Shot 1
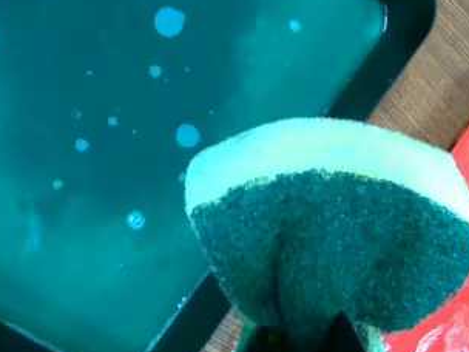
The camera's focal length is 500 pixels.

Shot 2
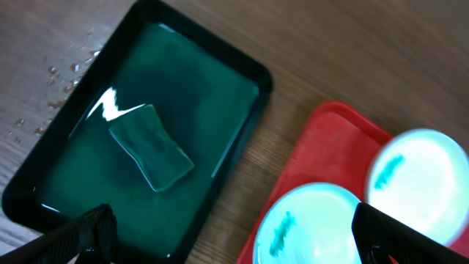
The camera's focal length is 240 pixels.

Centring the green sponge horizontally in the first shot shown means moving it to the left.
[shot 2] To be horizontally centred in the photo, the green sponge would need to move right.
